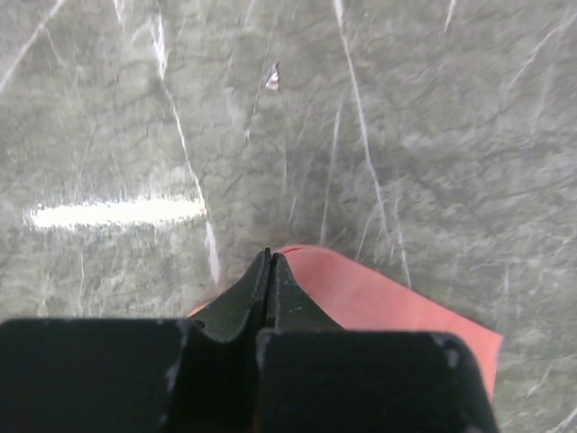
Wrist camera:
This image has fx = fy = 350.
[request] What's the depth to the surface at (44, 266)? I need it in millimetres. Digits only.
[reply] 179
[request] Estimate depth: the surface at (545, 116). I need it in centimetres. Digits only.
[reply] 21.8
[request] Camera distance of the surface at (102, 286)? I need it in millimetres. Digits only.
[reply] 184
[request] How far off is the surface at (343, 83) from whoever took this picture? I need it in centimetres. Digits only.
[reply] 19.7
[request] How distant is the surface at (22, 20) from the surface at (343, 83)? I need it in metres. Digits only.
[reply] 0.164
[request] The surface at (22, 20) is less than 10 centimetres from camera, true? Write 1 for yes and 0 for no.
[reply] 0
